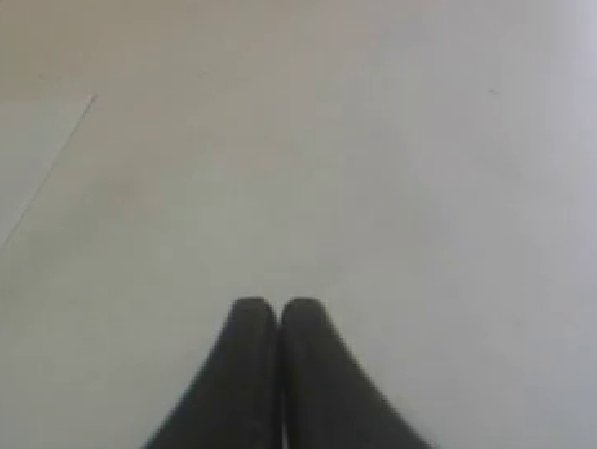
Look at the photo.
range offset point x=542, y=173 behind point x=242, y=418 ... 11.1 inches
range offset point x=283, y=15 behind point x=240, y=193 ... 5.3 inches
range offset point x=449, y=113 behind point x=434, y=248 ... 2.7 inches
